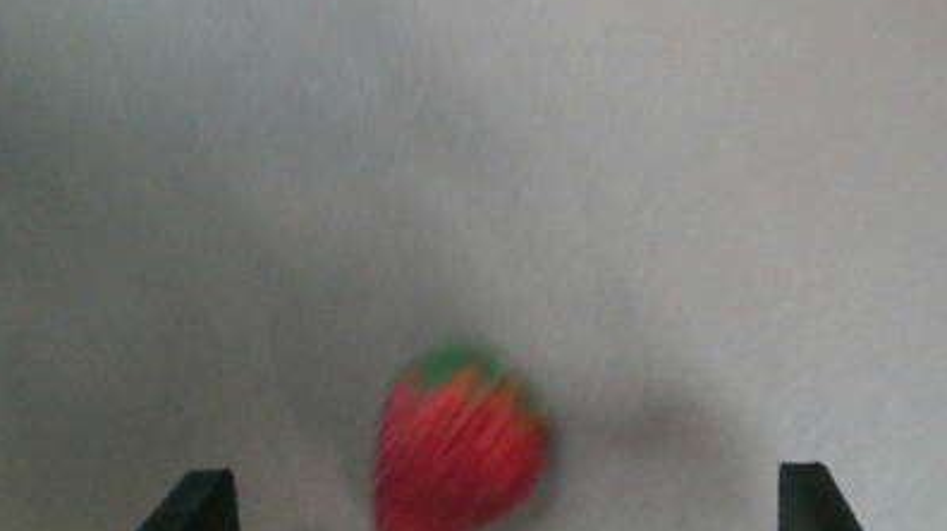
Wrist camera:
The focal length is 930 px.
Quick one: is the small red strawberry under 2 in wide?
Yes.
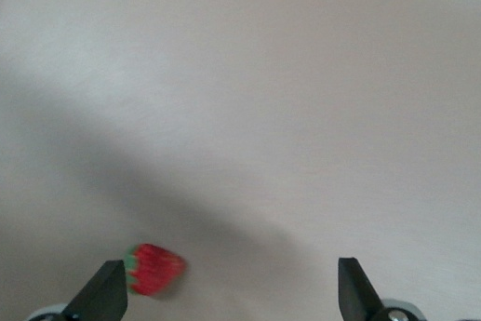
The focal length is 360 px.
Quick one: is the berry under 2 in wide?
Yes.
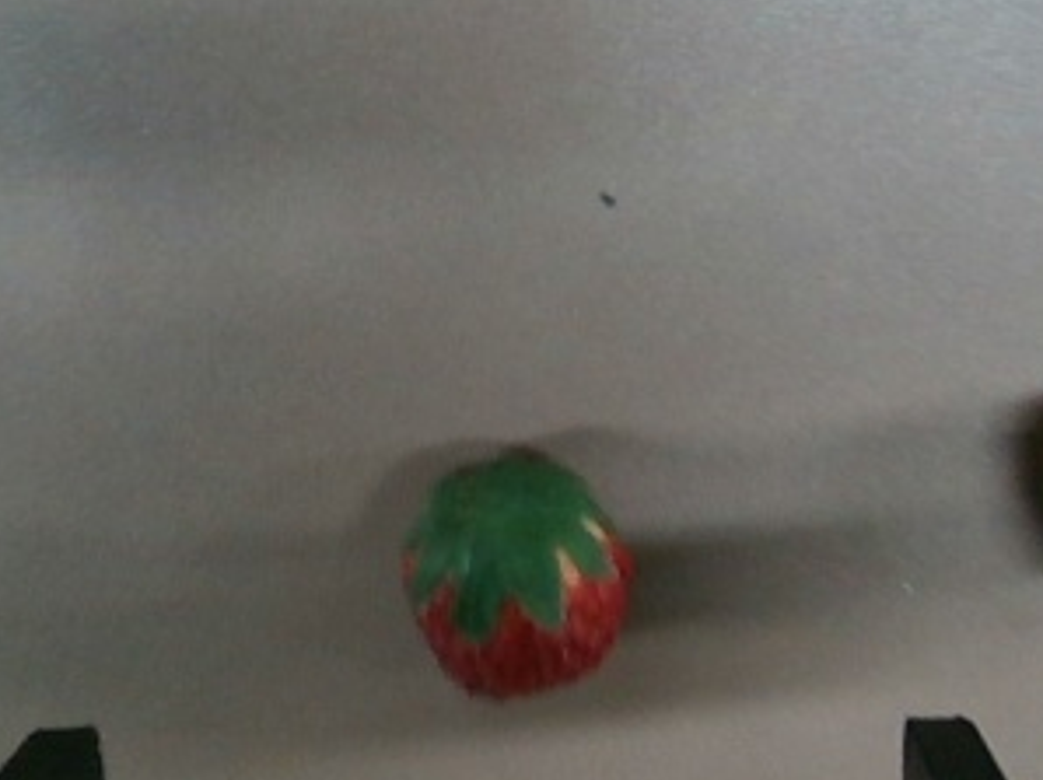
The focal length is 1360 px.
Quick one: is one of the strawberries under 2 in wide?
Yes.
